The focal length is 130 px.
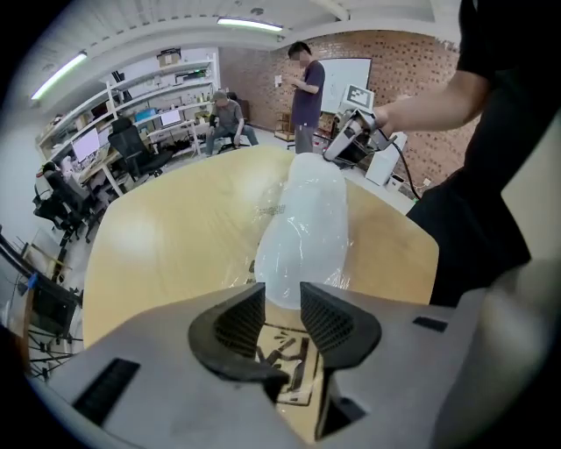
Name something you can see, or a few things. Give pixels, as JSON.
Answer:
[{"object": "bagged shoe", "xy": [302, 229]}]

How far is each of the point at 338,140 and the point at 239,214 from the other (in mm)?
246

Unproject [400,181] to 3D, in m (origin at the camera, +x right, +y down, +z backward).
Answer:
(1.737, -0.556, -1.525)

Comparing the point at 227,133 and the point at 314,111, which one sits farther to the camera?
the point at 227,133

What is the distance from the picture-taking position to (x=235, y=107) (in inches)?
61.91

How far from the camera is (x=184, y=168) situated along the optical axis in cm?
32.8

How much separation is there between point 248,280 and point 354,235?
0.159 metres

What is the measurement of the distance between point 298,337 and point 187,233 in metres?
0.196

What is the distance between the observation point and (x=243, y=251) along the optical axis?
16.2cm

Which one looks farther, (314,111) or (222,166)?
(314,111)

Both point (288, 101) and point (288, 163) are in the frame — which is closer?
point (288, 163)

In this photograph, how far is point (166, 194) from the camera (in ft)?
0.801

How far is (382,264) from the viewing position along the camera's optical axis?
0.150 m

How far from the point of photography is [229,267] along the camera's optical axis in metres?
0.145

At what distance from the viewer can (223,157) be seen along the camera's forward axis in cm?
37.0

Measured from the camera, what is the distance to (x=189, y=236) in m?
0.172

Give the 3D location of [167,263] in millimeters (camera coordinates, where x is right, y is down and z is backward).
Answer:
(-152, 58, -140)

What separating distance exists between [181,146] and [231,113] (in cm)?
142.9
